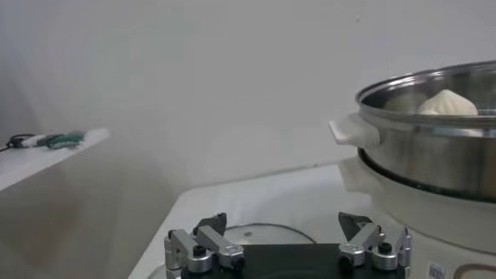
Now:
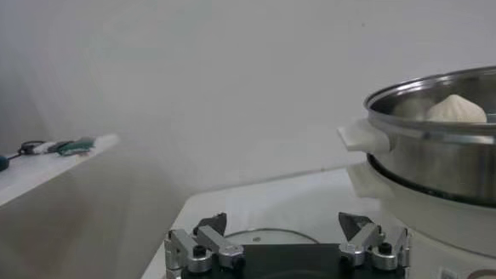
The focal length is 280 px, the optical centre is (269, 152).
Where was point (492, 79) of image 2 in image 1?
[484, 75]
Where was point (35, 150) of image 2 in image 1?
[24, 143]
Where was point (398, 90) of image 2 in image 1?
[390, 85]
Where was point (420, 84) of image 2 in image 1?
[413, 79]
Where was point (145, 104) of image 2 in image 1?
[136, 98]
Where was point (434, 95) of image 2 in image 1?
[426, 90]
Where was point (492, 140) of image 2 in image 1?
[481, 133]
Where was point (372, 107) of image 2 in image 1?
[363, 102]
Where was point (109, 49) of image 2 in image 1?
[100, 42]
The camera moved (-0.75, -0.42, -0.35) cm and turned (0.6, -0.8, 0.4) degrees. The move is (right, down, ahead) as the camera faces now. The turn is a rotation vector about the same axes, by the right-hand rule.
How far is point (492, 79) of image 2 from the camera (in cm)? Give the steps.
Match in image 1: (484, 75)
Lens distortion: small
With the camera's turn undone = (484, 75) rotated by (-0.6, 0.8, -0.4) degrees = (489, 76)
Shift in x = 489 − 492 = -3 px, too small to triangulate
Depth ≈ 41.0 cm
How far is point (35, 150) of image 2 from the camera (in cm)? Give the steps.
Match in image 1: (24, 143)
Lens distortion: small
With the camera's turn undone = (24, 143) rotated by (-0.6, 0.8, -0.4) degrees = (31, 148)
Shift in x = 31 − 35 = -4 px, too small to triangulate
Depth ≈ 55.2 cm
